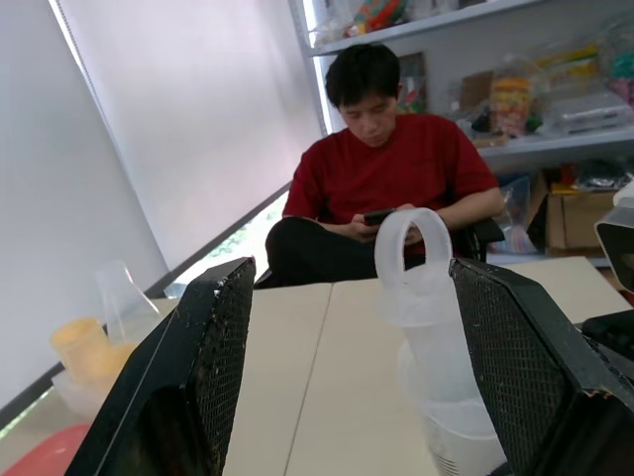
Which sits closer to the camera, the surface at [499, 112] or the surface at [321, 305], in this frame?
The surface at [321, 305].
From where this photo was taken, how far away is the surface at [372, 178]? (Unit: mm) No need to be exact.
1077 mm.
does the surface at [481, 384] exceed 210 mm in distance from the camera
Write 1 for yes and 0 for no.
0
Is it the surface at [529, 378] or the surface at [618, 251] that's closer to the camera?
The surface at [529, 378].
